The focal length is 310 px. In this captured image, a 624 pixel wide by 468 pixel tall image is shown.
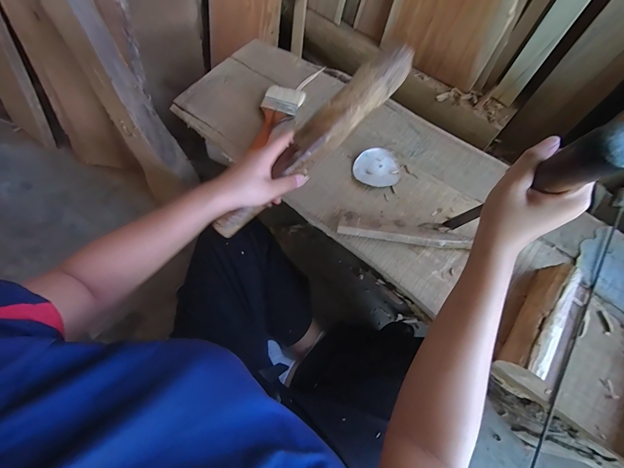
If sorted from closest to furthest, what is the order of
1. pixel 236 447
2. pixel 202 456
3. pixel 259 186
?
pixel 202 456, pixel 236 447, pixel 259 186

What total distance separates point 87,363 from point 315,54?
915 millimetres

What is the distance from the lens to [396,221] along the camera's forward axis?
0.520 metres

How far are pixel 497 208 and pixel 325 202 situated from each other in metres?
0.299

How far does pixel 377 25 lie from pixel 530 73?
375 mm

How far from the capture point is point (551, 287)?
433mm

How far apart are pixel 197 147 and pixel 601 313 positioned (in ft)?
3.414

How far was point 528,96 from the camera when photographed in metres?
0.696

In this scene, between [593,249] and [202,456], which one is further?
[593,249]

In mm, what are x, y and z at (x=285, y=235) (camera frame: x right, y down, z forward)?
(-73, 3, 856)

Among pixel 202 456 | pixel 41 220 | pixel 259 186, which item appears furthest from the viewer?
pixel 41 220

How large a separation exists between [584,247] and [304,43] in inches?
32.28

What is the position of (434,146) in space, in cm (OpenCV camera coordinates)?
(23.2, -16.6, 57.9)

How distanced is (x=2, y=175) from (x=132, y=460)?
1.164 metres

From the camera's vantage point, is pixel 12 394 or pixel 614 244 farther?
pixel 614 244

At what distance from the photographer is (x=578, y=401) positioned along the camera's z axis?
431 millimetres

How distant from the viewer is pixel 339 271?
82.4cm

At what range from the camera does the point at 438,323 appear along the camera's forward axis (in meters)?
0.340

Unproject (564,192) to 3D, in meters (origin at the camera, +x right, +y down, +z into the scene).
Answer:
(0.220, -0.036, 0.267)

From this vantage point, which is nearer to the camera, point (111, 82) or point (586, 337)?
point (586, 337)

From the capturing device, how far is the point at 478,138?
0.728m

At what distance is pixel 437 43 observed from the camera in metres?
0.705

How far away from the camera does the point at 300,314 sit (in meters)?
0.664
